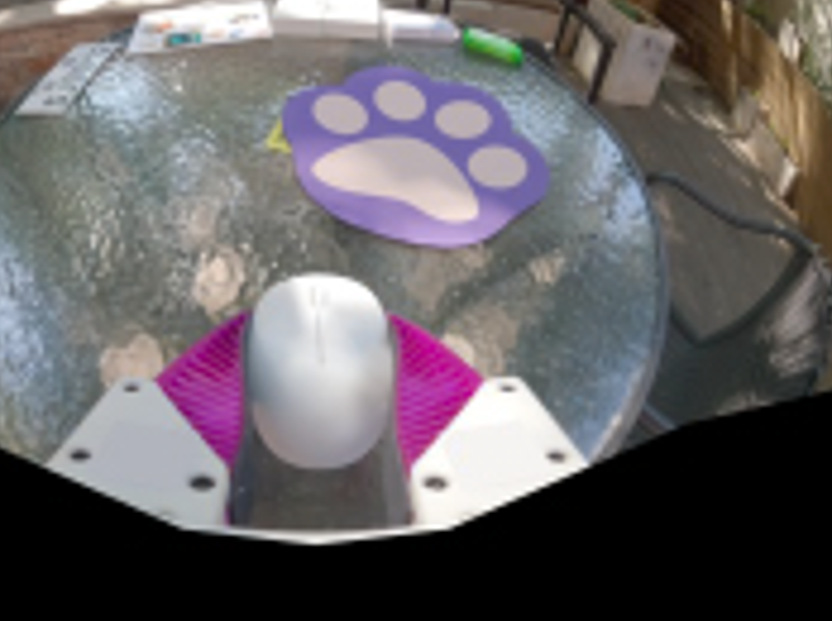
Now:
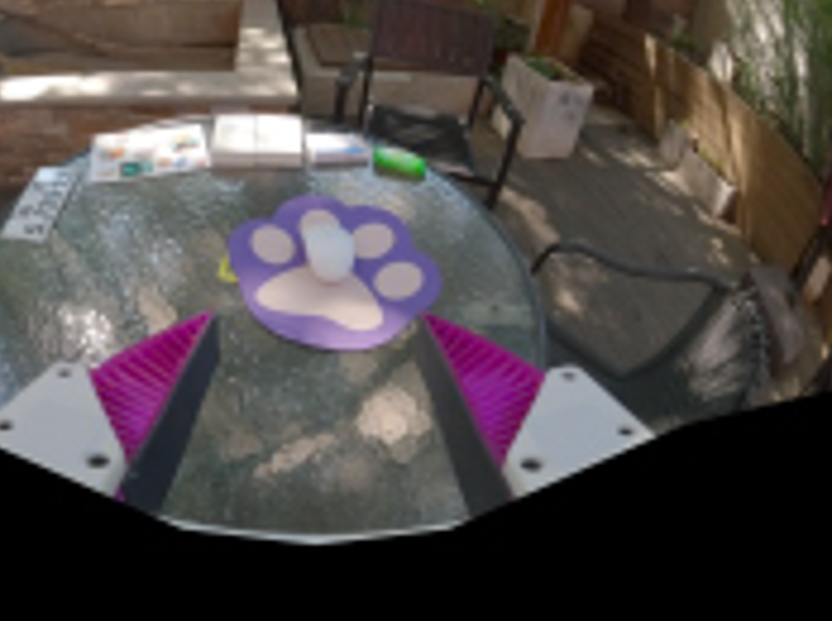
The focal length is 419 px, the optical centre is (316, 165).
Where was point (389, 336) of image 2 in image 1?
[486, 235]
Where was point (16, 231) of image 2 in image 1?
[36, 106]
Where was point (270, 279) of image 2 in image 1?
[333, 150]
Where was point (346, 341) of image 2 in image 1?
[431, 235]
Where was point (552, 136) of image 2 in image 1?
[633, 81]
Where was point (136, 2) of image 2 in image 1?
out of view
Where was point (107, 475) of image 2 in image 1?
on the gripper
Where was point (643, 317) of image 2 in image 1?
[711, 286]
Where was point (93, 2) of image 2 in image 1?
out of view
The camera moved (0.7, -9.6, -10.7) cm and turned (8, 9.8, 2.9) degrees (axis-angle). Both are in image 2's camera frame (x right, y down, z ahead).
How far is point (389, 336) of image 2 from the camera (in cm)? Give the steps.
Match in image 1: (486, 235)
Lens distortion: too large to triangulate
Depth ≈ 43.7 cm
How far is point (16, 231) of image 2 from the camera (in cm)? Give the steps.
Match in image 1: (36, 106)
Lens distortion: too large to triangulate
Depth ≈ 49.1 cm
